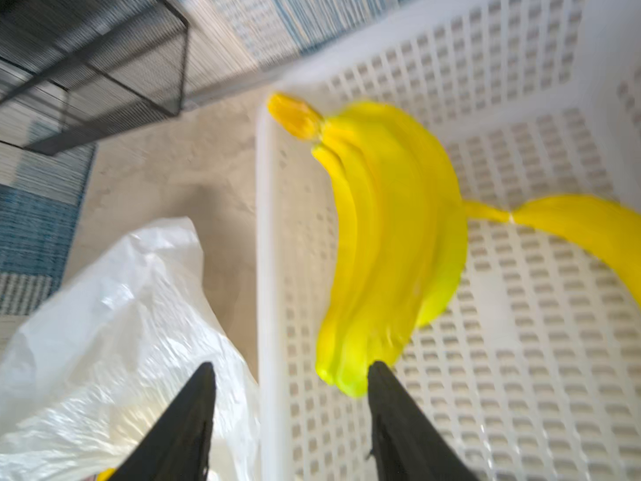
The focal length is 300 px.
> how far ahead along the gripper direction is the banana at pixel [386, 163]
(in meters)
0.121 m.
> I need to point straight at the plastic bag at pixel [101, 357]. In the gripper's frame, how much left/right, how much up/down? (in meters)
Left 0.154 m, down 0.113 m.
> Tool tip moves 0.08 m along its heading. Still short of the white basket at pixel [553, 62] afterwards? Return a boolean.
True
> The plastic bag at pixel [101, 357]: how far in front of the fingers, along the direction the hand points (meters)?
0.101 m.
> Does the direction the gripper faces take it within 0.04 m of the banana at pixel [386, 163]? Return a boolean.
False
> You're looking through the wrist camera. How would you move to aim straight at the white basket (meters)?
Right 0.185 m, up 0.085 m.
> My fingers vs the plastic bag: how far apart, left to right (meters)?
Left 0.154 m.
